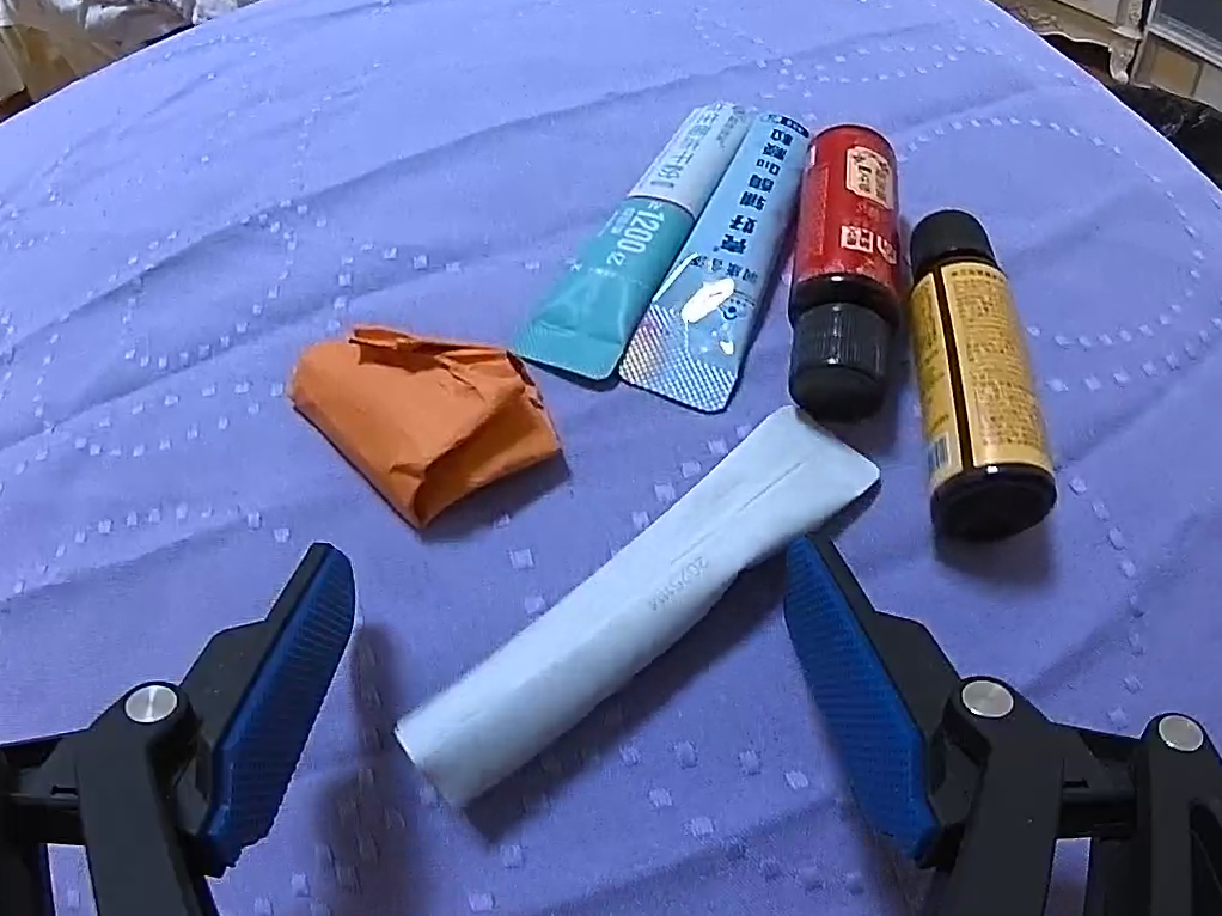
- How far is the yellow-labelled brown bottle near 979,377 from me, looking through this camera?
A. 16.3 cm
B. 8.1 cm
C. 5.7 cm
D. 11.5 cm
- D. 11.5 cm
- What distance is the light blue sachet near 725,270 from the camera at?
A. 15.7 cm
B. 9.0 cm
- A. 15.7 cm
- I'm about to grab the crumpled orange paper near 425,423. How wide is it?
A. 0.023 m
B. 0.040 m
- B. 0.040 m
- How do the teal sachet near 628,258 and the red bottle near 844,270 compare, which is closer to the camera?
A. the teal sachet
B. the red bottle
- B. the red bottle
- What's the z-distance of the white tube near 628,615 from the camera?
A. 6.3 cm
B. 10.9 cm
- B. 10.9 cm
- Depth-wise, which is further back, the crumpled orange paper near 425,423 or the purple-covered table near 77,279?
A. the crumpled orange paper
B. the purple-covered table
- B. the purple-covered table
